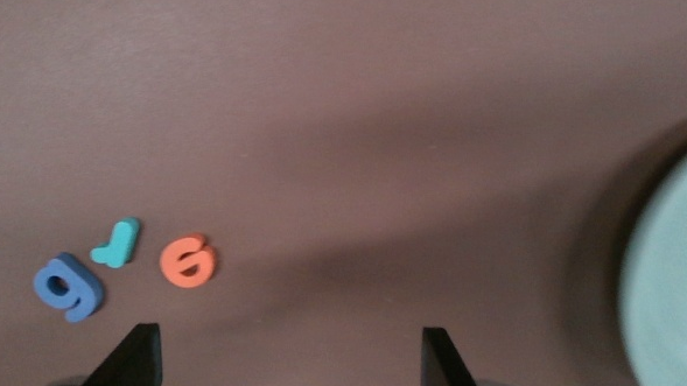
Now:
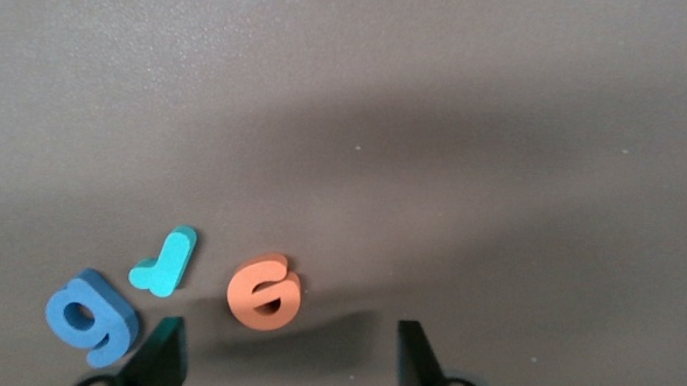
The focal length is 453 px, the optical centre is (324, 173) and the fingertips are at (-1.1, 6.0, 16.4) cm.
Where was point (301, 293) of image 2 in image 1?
[214, 260]
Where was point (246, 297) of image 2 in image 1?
[173, 264]
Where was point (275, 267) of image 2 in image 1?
[193, 242]
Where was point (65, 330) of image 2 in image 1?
[49, 296]
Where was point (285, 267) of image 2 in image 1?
[201, 242]
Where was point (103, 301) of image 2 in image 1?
[74, 274]
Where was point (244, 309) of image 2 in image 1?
[172, 273]
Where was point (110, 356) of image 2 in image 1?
[81, 313]
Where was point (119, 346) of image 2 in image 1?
[88, 306]
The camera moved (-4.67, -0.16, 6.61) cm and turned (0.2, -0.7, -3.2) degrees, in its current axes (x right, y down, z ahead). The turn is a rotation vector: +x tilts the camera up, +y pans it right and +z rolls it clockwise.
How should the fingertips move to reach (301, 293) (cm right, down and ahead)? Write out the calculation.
Match in image 1: (214, 260)
Lens distortion: small
Corrected for the turn = (214, 260) rotated by (-0.2, 0.7, 3.2) degrees = (215, 255)
Disparity in x = 215 - 301 = -86 px
Pixels from centre = 215 - 324 = -109 px
Depth = (focal length × move right - pixels from centre × move ahead) / disparity = (453 × (-4.67) - (-109) × 6.61) / (-86) = (-2115.51 - (-720.49)) / (-86) = -1395.02 / (-86) = 16.2 cm
Right of the camera = (x - centre x) × depth / focal length = (301 - 324) × 16.2 / 453 = -0.8 cm
Down from the camera = (y - centre y) × depth / focal length = (293 - 173) × 16.2 / 453 = 4.3 cm
From the fingertips = (right, down, depth) - fingertips = (-0.8, 4.3, 16.2) - (-1.1, 6.0, 16.4) = (0.3, -1.7, -0.2) cm
Between the fingers? maybe
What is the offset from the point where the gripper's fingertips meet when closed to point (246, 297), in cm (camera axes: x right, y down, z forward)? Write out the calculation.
Match in image 1: (173, 264)
Lens distortion: small
Corrected for the turn = (173, 264) rotated by (-0.2, 0.7, 3.2) degrees = (174, 257)
Disparity in x = 174 - 246 = -72 px
Pixels from centre = 174 - 324 = -150 px
Depth = (focal length × move right - pixels from centre × move ahead) / disparity = (453 × (-4.67) - (-150) × 6.61) / (-72) = (-2115.51 - (-991.5)) / (-72) = -1124.01 / (-72) = 15.6 cm
Right of the camera = (x - centre x) × depth / focal length = (246 - 324) × 15.6 / 453 = -2.7 cm
Down from the camera = (y - centre y) × depth / focal length = (297 - 173) × 15.6 / 453 = 4.3 cm
From the fingertips = (right, down, depth) - fingertips = (-2.7, 4.3, 15.6) - (-1.1, 6.0, 16.4) = (-1.6, -1.7, -0.8) cm
Between the fingers? maybe
